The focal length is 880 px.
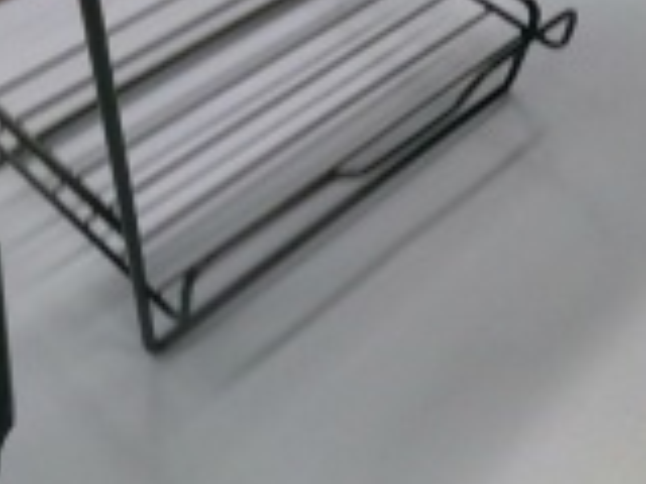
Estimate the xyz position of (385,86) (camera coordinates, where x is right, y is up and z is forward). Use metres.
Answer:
(0.026, 0.066, 0.376)

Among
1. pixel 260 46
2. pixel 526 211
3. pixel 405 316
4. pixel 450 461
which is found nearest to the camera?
pixel 450 461

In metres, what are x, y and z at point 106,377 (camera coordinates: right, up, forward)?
(-0.070, -0.043, 0.277)

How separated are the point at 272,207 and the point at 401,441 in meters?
0.101

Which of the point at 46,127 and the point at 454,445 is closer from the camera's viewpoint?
the point at 454,445

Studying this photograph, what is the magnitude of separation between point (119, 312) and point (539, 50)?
0.741 ft

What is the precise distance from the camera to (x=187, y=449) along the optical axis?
265 millimetres

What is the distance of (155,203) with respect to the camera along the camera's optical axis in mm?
324

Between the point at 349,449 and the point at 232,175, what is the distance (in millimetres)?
119

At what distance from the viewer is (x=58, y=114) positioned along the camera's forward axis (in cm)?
34.8

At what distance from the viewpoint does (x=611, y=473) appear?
27.5cm

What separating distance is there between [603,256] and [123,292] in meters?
0.174

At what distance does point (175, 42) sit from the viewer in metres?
0.381

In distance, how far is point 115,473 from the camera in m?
0.258

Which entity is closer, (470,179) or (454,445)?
(454,445)

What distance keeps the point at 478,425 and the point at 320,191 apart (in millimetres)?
106

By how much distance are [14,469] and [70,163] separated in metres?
0.125

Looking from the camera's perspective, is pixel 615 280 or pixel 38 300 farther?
pixel 615 280

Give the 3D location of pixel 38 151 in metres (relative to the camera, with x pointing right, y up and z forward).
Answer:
(-0.092, 0.029, 0.277)

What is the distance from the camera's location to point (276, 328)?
11.63 inches

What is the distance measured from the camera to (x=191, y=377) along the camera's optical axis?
0.920 feet

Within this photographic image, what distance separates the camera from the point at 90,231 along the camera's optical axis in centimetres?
30.7

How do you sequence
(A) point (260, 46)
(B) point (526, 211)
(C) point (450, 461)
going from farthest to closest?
(A) point (260, 46) > (B) point (526, 211) > (C) point (450, 461)
